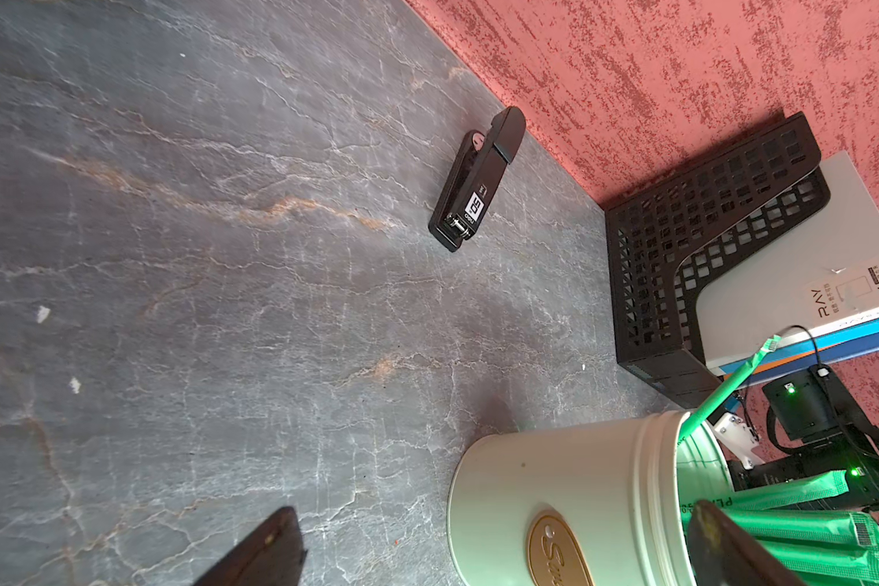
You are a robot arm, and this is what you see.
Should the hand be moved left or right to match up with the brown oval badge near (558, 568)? right
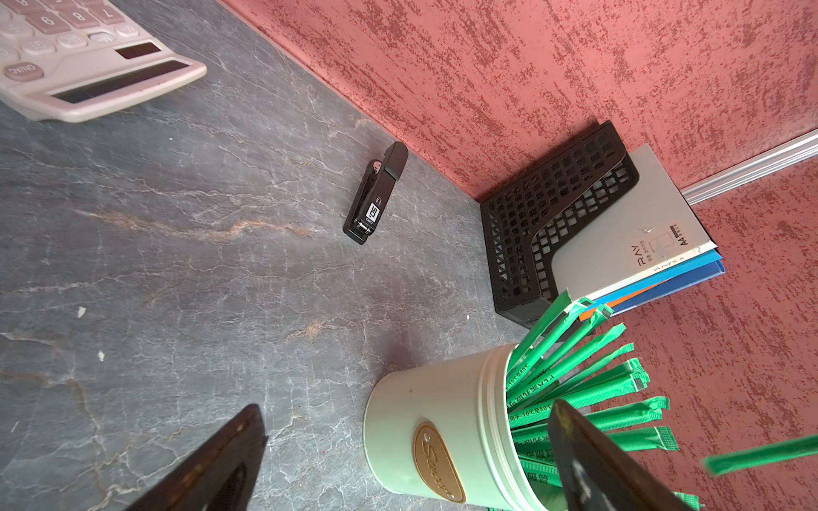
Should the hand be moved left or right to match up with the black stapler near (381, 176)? left
